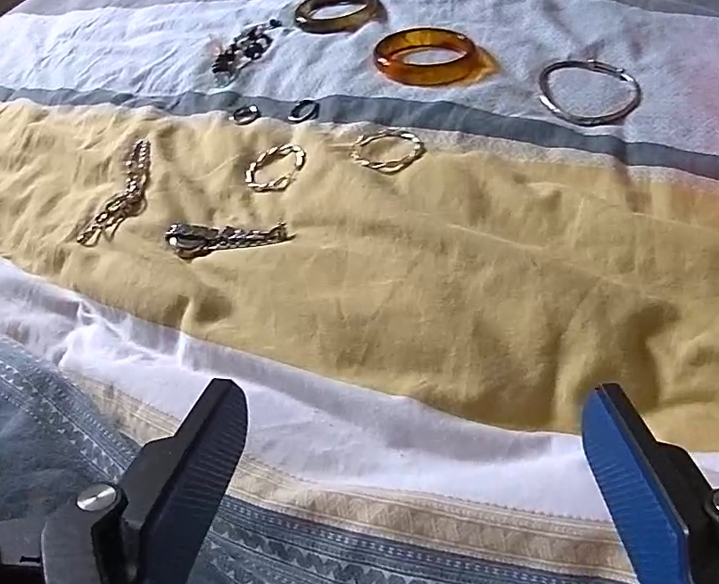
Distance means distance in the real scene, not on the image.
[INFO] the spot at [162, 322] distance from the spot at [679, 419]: 24.5 cm
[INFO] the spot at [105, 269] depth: 30.4 cm
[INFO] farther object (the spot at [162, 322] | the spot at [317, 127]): the spot at [317, 127]
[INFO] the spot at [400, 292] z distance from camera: 24.9 cm
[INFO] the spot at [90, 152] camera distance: 38.8 cm
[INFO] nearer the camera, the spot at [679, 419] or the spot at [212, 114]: the spot at [679, 419]
